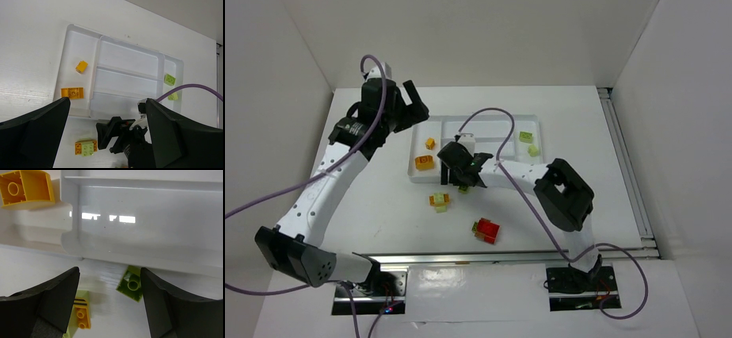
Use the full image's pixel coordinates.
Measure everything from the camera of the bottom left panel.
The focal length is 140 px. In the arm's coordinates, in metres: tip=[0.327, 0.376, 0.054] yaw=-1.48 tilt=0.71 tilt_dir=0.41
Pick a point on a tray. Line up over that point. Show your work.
Tray: pixel (146, 254)
Where the gripper would land: (117, 262)
Offset right in the picture ≈ 0.038 m
Offset up in the picture ≈ 0.014 m
Picture right, in the arm's axes = (cos(yaw), sin(yaw)) = (cos(-1.48), sin(-1.48)) = (0.091, -0.996)
Picture up, in the arm's axes = (-sin(yaw), cos(yaw)) = (0.996, 0.091)
Move = offset right × picture right + offset up × picture up = 0.038 × (0.091, -0.996) + 0.014 × (0.996, 0.091) = (0.017, -0.037) m
Target = tip + move = (0.327, 0.376) + (0.017, -0.037) = (0.344, 0.339) m
Distance to move = √(0.017² + (-0.037)²) = 0.041 m
Lined up before the move (within 0.02 m)? 0.041 ≥ 0.02, so no
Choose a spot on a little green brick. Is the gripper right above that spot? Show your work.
Little green brick: pixel (130, 285)
Where the gripper would land: (117, 262)
Offset right in the picture ≈ 0.022 m
Offset up in the picture ≈ -0.021 m
Picture right, in the arm's axes = (cos(yaw), sin(yaw)) = (cos(-1.48), sin(-1.48)) = (0.091, -0.996)
Picture up, in the arm's axes = (-sin(yaw), cos(yaw)) = (0.996, 0.091)
Move = offset right × picture right + offset up × picture up = 0.022 × (0.091, -0.996) + (-0.021) × (0.996, 0.091) = (-0.019, -0.024) m
Target = tip + move = (0.327, 0.376) + (-0.019, -0.024) = (0.308, 0.352) m
Distance to move = √((-0.019)² + (-0.024)²) = 0.031 m
Lined up (within 0.02 m)? 0.031 ≥ 0.02, so no
